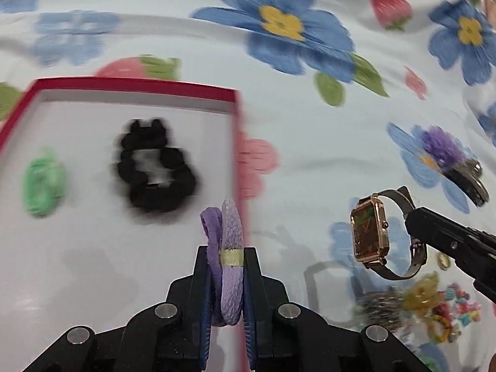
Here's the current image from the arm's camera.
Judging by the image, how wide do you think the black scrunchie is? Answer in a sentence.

The black scrunchie is approximately 4.9 cm in width.

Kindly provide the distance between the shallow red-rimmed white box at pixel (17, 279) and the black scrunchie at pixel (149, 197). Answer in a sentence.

As the crow flies, the shallow red-rimmed white box at pixel (17, 279) to the black scrunchie at pixel (149, 197) is 11.5 cm.

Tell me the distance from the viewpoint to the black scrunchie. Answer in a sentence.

From the lens, the black scrunchie is about 19.4 cm away.

